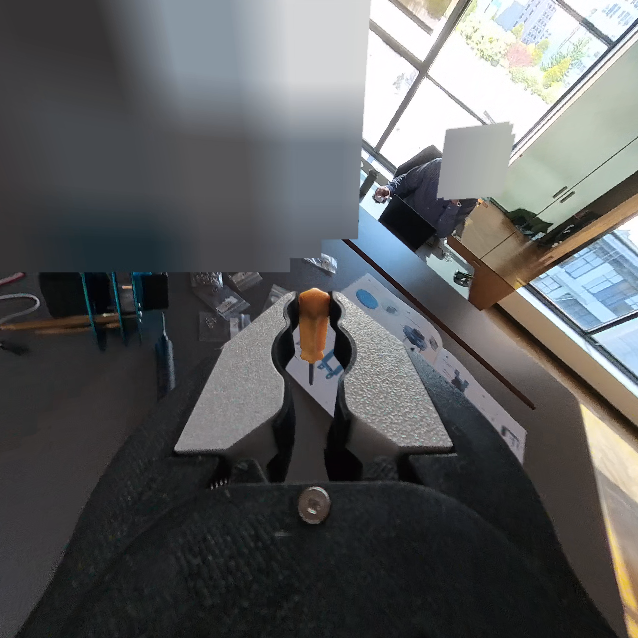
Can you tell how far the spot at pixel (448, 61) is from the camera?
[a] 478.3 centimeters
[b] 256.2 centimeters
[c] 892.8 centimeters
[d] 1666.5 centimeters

[b]

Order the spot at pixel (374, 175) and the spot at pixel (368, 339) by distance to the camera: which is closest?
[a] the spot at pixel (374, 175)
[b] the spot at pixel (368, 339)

[b]

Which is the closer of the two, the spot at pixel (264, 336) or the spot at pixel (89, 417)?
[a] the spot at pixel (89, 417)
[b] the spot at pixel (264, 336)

[b]

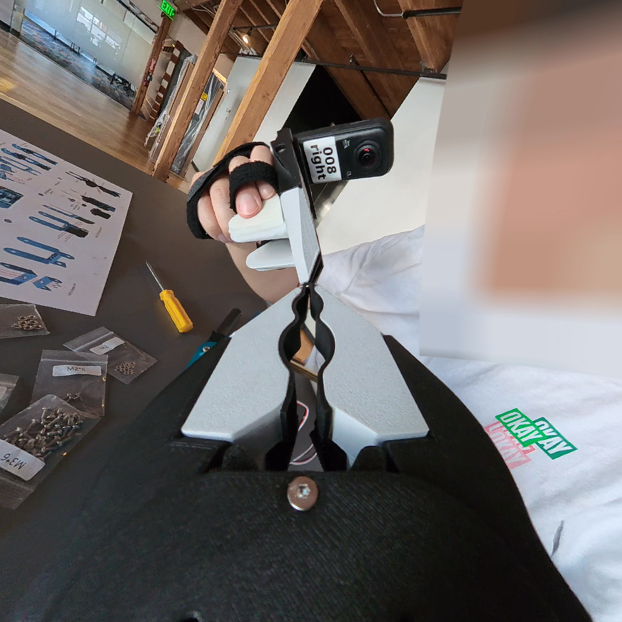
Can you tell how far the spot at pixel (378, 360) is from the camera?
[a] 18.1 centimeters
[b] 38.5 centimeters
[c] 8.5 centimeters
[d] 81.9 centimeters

[c]

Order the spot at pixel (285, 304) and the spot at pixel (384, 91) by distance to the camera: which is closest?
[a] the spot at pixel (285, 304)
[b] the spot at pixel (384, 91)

[a]

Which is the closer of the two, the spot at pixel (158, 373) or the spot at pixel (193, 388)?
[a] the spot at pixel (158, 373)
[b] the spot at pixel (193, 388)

[b]

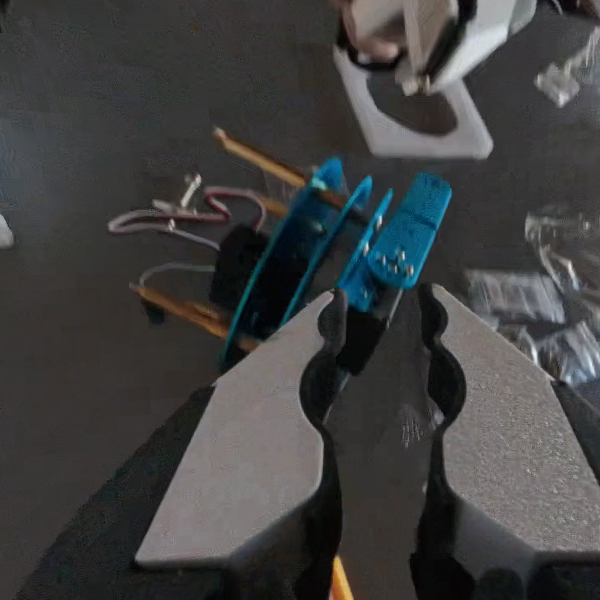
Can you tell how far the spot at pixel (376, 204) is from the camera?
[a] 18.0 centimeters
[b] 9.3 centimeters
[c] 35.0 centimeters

[c]

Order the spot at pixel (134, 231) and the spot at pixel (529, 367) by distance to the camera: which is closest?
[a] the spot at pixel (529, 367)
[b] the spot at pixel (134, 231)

[a]

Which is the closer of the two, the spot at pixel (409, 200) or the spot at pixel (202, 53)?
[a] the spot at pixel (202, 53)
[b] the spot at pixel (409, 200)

[b]

